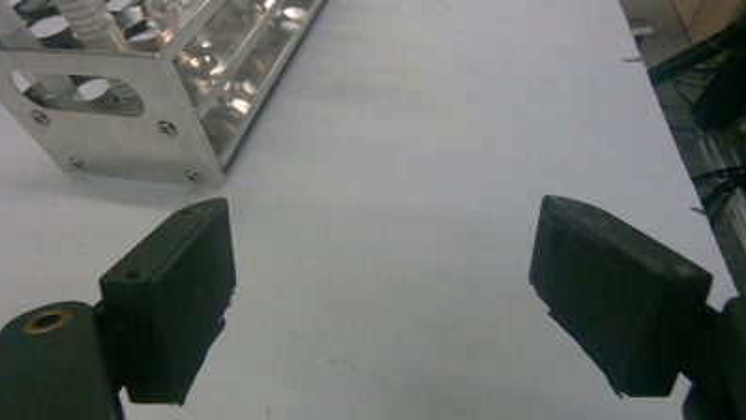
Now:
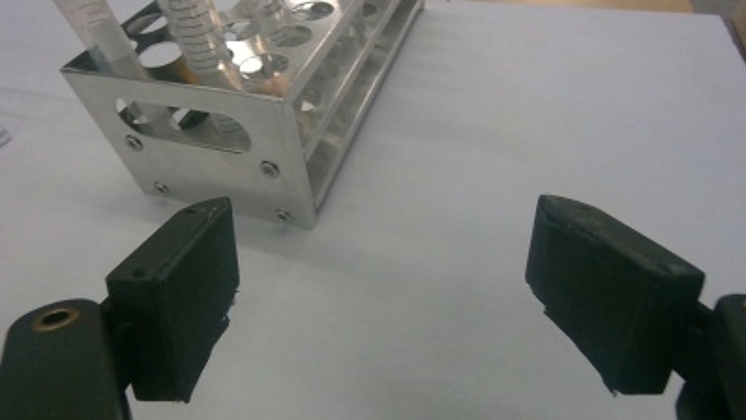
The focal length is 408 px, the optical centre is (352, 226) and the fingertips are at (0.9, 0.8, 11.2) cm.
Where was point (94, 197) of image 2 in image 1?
[14, 181]
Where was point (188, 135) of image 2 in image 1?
[90, 105]
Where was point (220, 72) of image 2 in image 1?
[106, 37]
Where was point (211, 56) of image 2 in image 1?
[93, 21]
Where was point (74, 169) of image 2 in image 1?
out of view
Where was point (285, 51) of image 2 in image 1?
[168, 15]
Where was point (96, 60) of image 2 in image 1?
out of view
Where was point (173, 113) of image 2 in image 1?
[77, 87]
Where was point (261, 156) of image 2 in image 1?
[156, 116]
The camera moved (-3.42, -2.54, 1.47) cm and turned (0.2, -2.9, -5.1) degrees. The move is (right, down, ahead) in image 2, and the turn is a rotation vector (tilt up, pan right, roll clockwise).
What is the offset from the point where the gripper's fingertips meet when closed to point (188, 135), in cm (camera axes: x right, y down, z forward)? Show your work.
In image 1: (90, 105)
Lens distortion: small
Corrected for the turn = (90, 105) rotated by (-0.2, 2.9, 5.1) degrees = (130, 89)
Shift in x = 130 − 188 = -58 px
Pixels from centre = 130 − 352 = -222 px
Depth = (focal length × move right − pixels from centre × move ahead) / shift = (408 × (-3.42) − (-222) × 1.47) / (-58) = (-1395.36 − (-326.34)) / (-58) = -1069.02 / (-58) = 18.4 cm
Right of the camera = (x − centre x) × depth / focal length = (188 − 352) × 18.4 / 408 = -7.4 cm
Down from the camera = (y − centre y) × depth / focal length = (135 − 226) × 18.4 / 408 = -4.1 cm
From the fingertips = (right, down, depth) − fingertips = (-7.4, -4.1, 18.4) − (0.9, 0.8, 11.2) = (-8.3, -4.9, 7.2) cm
Between the fingers? no
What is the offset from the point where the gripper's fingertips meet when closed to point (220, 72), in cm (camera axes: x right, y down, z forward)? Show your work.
In image 1: (106, 37)
Lens distortion: small
Corrected for the turn = (106, 37) rotated by (-0.2, 2.9, 5.1) degrees = (151, 24)
Shift in x = 151 − 220 = -69 px
Pixels from centre = 151 − 352 = -201 px
Depth = (focal length × move right − pixels from centre × move ahead) / shift = (408 × (-3.42) − (-201) × 1.47) / (-69) = (-1395.36 − (-295.47)) / (-69) = -1099.89 / (-69) = 15.9 cm
Right of the camera = (x − centre x) × depth / focal length = (220 − 352) × 15.9 / 408 = -5.1 cm
Down from the camera = (y − centre y) × depth / focal length = (72 − 226) × 15.9 / 408 = -6.0 cm
From the fingertips = (right, down, depth) − fingertips = (-5.1, -6.0, 15.9) − (0.9, 0.8, 11.2) = (-6.0, -6.8, 4.7) cm
Between the fingers? no
